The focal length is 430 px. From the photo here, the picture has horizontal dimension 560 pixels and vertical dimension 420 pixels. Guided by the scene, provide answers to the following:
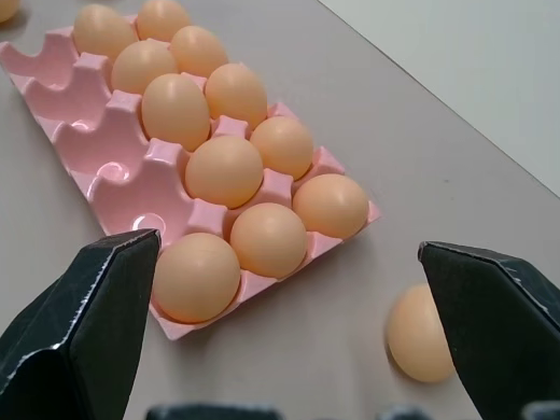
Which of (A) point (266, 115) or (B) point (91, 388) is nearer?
(B) point (91, 388)

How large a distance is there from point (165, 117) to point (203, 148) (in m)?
0.029

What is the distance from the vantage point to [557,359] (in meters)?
0.062

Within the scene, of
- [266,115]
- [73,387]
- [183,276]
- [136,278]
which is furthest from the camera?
[266,115]

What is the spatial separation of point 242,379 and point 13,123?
0.220 m

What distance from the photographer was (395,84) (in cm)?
37.6

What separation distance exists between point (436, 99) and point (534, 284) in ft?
1.089

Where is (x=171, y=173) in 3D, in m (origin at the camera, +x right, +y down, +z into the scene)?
(-0.058, -0.019, 0.228)

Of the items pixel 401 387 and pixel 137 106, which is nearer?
pixel 401 387

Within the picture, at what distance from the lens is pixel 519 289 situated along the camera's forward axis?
7.0 centimetres

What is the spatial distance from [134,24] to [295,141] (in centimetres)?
16.4

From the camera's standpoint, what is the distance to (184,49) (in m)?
0.281

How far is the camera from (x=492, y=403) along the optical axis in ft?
0.248

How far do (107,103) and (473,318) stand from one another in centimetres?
23.0

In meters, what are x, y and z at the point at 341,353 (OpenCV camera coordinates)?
(0.031, 0.072, 0.212)

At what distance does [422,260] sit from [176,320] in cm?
12.5

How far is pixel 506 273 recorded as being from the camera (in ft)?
0.239

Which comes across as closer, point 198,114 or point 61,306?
point 61,306

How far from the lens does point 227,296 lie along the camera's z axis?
0.192m

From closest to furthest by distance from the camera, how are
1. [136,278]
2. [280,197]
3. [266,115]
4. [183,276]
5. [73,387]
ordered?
[73,387] → [136,278] → [183,276] → [280,197] → [266,115]

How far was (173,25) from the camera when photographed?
0.309m

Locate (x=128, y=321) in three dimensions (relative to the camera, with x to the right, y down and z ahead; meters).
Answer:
(-0.028, 0.020, 0.076)

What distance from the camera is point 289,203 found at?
0.238 metres
